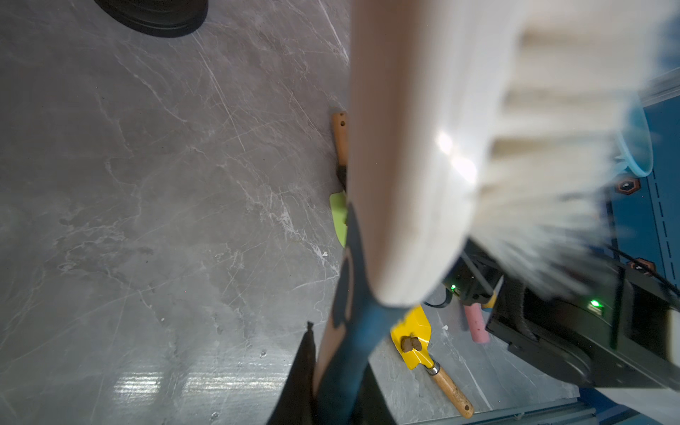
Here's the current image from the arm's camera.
1. What's the depth to the surface at (221,262) in cm? Tell me briefly.
I'd estimate 26.0 centimetres.
2. What is the distance between the surface at (171,125) and the surface at (287,84), measured point to point in cm? Tell me briefly.
Straight line: 15.1 centimetres.
3. Estimate depth: the surface at (330,33). (Unit: cm) Tell me briefly.
I'd estimate 37.3 centimetres.
